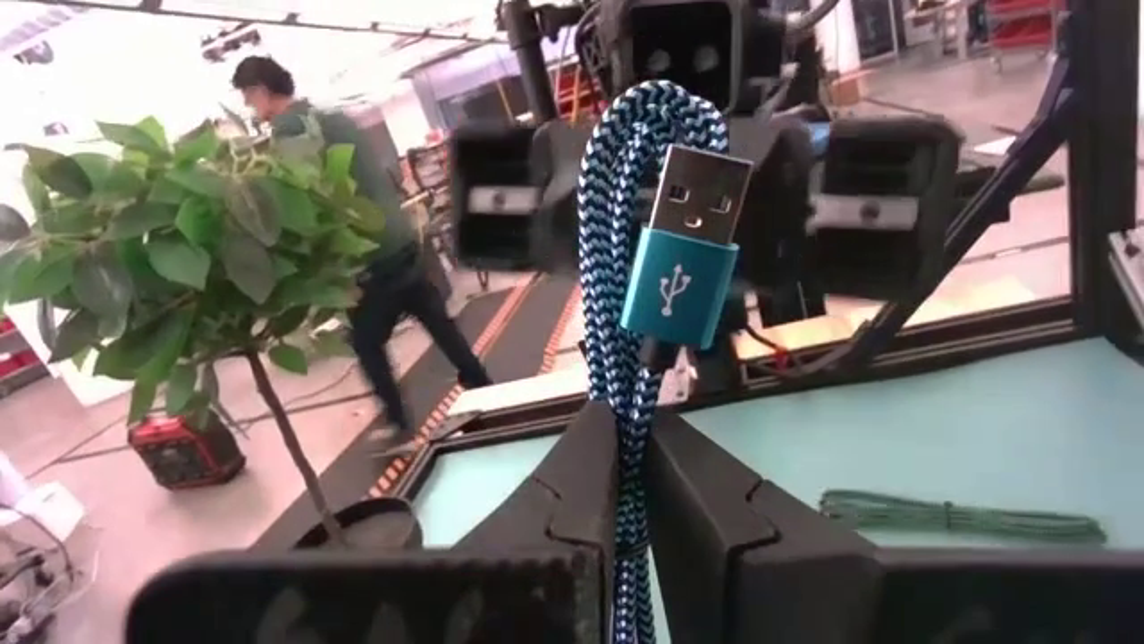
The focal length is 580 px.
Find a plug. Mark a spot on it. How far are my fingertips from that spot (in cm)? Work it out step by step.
Where the fingertips would meet: at (631, 430), depth ≈ 11.0 cm
Plug: at (685, 251), depth ≈ 9.0 cm
Ahead = object depth - fingertip depth = 9.0 - 11.0 = -2.0 cm
Right of the fingertips ≈ 0.7 cm
Down from the fingertips ≈ -3.1 cm
Distance = √(ahead² + right² + down²) = √((-2.0)² + 0.7² + (-3.1)²) = 3.8 cm
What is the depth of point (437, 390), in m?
3.025
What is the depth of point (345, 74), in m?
4.206
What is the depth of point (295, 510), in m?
2.442
